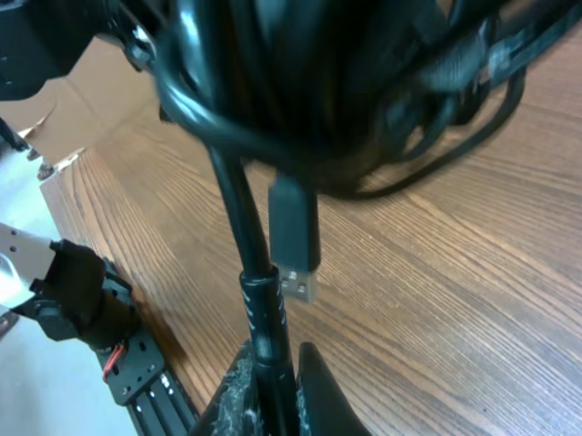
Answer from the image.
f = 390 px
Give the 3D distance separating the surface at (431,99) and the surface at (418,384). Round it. 14 inches
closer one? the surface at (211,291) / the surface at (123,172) the surface at (211,291)
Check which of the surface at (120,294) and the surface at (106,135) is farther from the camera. the surface at (106,135)
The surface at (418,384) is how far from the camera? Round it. 15 inches
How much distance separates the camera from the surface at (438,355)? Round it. 15 inches
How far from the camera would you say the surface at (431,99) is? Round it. 4 inches
